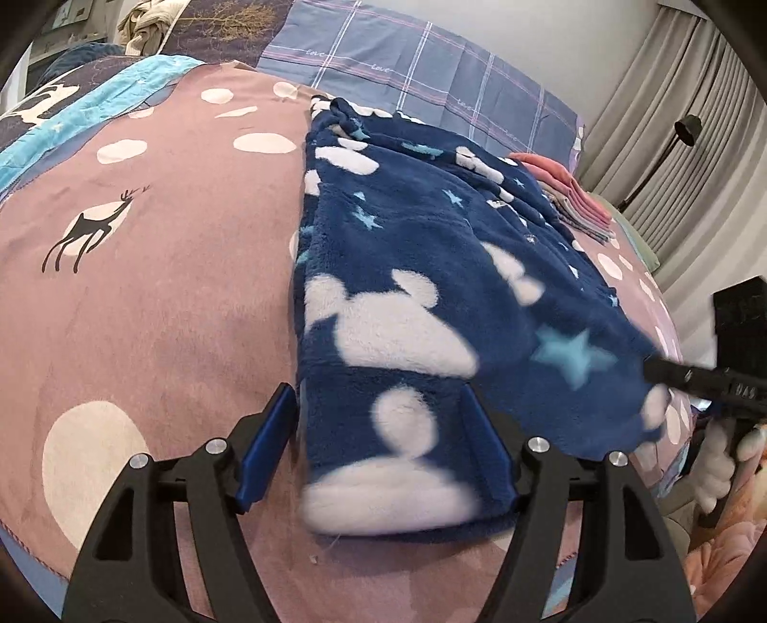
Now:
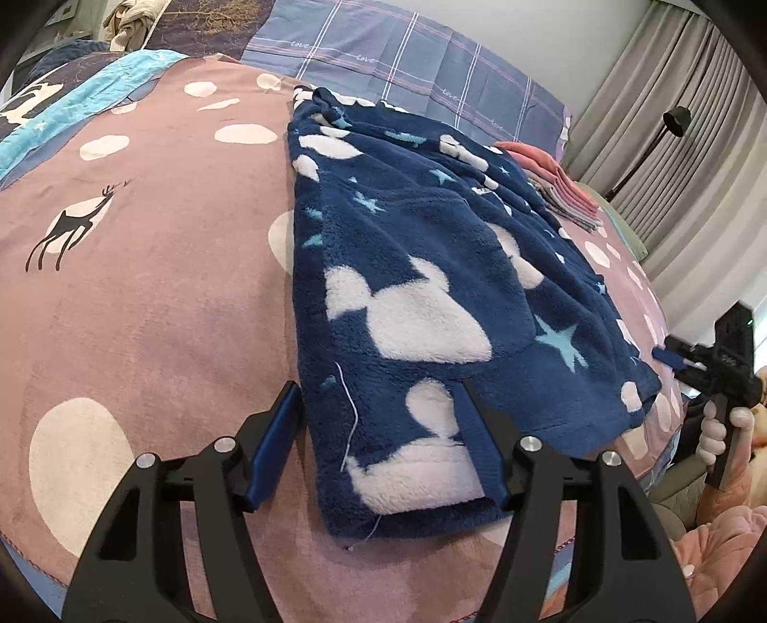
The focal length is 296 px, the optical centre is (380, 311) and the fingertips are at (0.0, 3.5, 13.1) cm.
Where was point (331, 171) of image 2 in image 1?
[339, 184]
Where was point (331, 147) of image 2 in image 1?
[346, 159]
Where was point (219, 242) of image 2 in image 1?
[240, 251]
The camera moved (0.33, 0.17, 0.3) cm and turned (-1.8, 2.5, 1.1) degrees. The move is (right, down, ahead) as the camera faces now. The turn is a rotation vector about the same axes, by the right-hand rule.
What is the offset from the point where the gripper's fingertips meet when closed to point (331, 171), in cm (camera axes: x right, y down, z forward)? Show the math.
In image 1: (339, 184)
Lens distortion: small
With the camera's turn undone = (339, 184) rotated by (1.8, -2.5, -1.1) degrees = (322, 173)
Parallax in x = 322 - 331 = -9 px, too small to triangulate
Depth by eye: about 20.4 cm
Right of the camera: about -3.7 cm
Down from the camera: about -10.6 cm
Offset = (right, down, depth) - fingertips = (-3.7, -10.6, 20.4) - (0.0, 3.5, 13.1) = (-3.7, -14.1, 7.3) cm
Would the fingertips close on that exact spot? no
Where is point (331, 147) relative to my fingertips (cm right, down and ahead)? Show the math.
In image 1: (346, 159)
Lens distortion: too large to triangulate
Depth by eye: about 23.5 cm
Right of the camera: about -4.4 cm
Down from the camera: about -14.8 cm
Offset = (right, down, depth) - fingertips = (-4.4, -14.8, 23.5) - (0.0, 3.5, 13.1) = (-4.4, -18.3, 10.4) cm
Would the fingertips close on that exact spot? no
